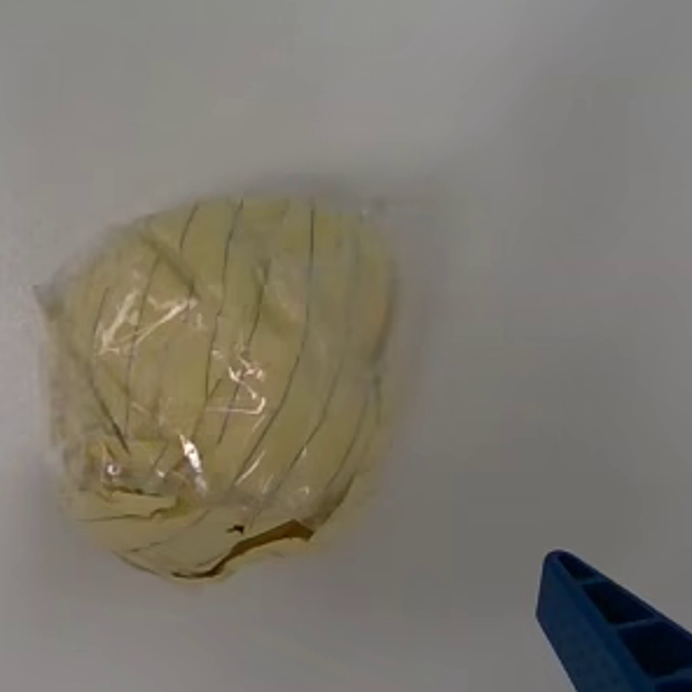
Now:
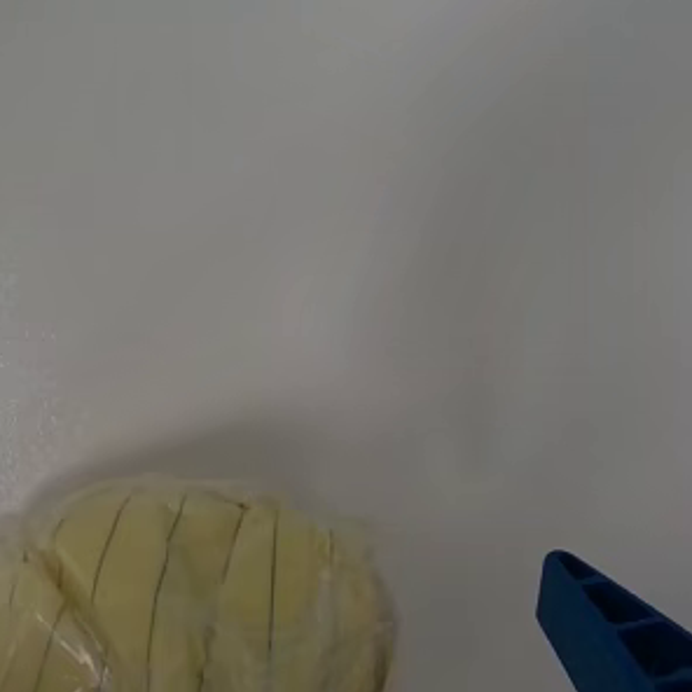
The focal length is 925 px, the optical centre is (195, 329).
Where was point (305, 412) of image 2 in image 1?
[334, 173]
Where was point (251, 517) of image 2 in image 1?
[294, 206]
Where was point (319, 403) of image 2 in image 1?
[345, 166]
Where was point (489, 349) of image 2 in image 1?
[483, 122]
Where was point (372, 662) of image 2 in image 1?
[385, 293]
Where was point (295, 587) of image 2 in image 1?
[328, 238]
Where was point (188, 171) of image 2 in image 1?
out of view
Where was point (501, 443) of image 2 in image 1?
[493, 197]
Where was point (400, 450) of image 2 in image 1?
[412, 203]
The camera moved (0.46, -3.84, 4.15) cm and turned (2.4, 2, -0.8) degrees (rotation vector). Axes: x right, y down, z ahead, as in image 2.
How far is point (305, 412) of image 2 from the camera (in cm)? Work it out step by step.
In image 1: (334, 173)
Lens distortion: small
Without the rotation = (334, 173) rotated by (-2.4, -2, 0.8) degrees = (302, 215)
Parallax in y = 215 − 412 = -197 px
Pixels from centre = 215 − 329 = -114 px
Depth = (focal length × move down − pixels from centre × move ahead) / parallax = (925 × (-3.84) − (-114) × 4.15) / (-197) = (-3552 − (-473.1)) / (-197) = -3078.9 / (-197) = 15.6 cm
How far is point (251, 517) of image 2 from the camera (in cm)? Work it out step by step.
In image 1: (294, 206)
Lens distortion: small
Without the rotation = (294, 206) rotated by (-2.4, -2, 0.8) degrees = (262, 247)
Parallax in y = 247 − 517 = -270 px
Pixels from centre = 247 − 329 = -82 px
Depth = (focal length × move down − pixels from centre × move ahead) / parallax = (925 × (-3.84) − (-82) × 4.15) / (-270) = (-3552 − (-340.3)) / (-270) = -3211.7 / (-270) = 11.9 cm
